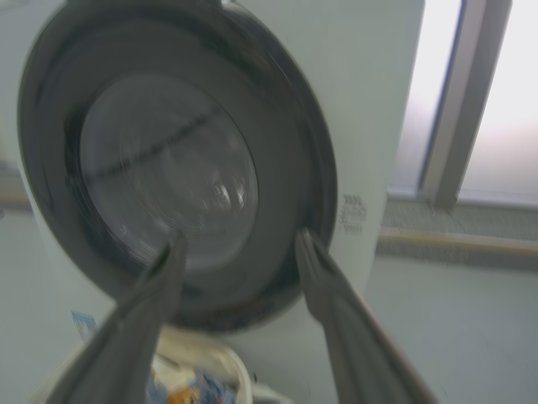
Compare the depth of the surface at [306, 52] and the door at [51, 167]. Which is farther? the door at [51, 167]
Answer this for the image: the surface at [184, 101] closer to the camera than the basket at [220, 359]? yes
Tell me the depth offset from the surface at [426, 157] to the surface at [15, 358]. around -70.1 cm
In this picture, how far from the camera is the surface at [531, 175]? around 124.8 cm
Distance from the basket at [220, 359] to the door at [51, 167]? around 41.4 cm
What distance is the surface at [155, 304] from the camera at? around 7.4 cm
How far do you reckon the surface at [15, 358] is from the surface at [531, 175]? around 192.0 cm
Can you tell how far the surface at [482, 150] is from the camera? around 123.6 cm
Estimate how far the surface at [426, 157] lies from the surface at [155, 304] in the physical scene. around 144.3 cm
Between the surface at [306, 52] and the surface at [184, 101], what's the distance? around 16.3 cm
